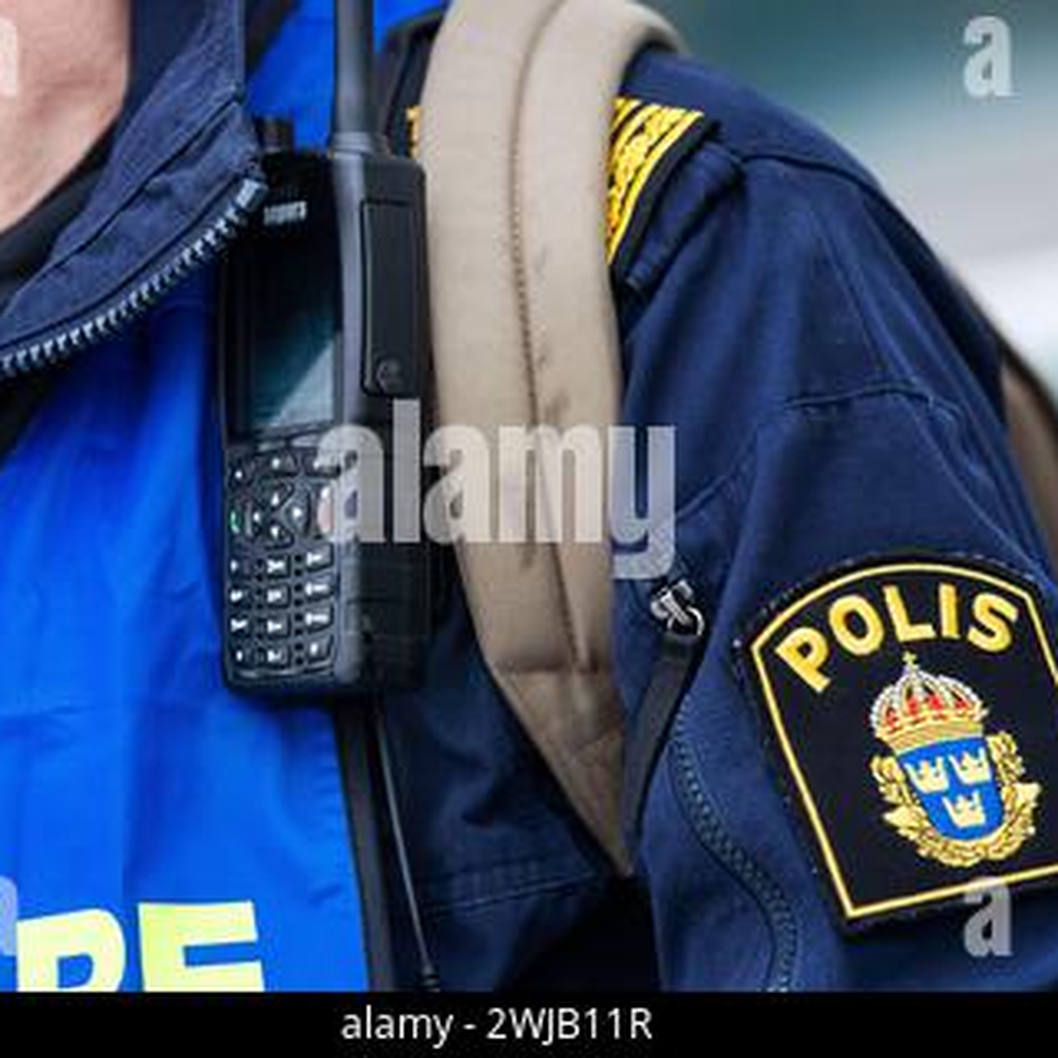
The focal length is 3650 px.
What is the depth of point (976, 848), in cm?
87.0
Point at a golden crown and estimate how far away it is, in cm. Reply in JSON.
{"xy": [924, 709], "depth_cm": 88.2}
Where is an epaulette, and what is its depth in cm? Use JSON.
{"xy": [629, 163], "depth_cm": 94.8}
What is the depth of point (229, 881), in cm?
94.1
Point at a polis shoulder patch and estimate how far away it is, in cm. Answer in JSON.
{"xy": [934, 738], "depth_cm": 87.9}
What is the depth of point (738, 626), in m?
0.89
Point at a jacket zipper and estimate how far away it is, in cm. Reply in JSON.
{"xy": [34, 358], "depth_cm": 96.5}
